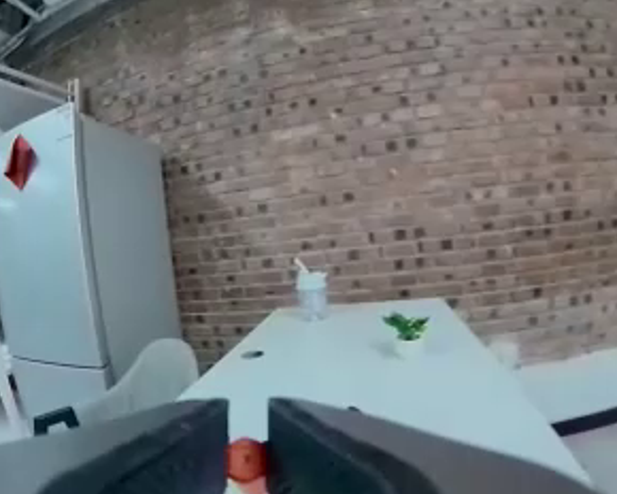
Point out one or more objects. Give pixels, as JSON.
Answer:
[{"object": "pen", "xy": [247, 463]}]

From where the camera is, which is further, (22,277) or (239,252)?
(239,252)

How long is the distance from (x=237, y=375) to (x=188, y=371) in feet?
0.38

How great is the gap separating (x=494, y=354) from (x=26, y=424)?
78.31 inches

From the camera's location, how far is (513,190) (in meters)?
1.22

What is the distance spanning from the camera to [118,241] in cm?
98.4

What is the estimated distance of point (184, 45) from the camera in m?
1.34

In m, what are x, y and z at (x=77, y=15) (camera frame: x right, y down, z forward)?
(-1.388, -1.460, 1.406)

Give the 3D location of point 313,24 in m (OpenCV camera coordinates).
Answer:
(0.053, -0.985, 1.263)

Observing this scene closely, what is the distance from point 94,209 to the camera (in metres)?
0.87

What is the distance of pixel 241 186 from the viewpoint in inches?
53.52

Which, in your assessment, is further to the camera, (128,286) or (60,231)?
(128,286)

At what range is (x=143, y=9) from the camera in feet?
4.44

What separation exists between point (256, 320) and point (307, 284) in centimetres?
47.8

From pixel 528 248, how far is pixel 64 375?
70.50 inches

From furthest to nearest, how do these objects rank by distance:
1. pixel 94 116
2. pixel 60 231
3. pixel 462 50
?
pixel 94 116, pixel 462 50, pixel 60 231

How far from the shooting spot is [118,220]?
993 mm

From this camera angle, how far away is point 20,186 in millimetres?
802
